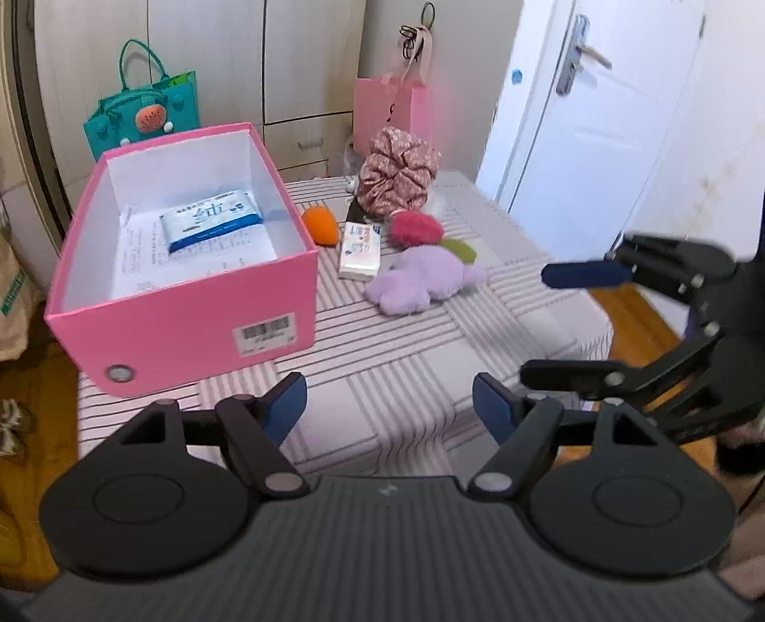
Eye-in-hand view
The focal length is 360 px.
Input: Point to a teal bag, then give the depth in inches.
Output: (138, 119), 24.1 inches
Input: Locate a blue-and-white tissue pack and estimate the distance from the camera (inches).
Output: (210, 225), 15.1 inches
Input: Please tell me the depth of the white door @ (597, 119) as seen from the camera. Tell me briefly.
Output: Approximately 31.5 inches.
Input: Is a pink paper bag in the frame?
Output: yes
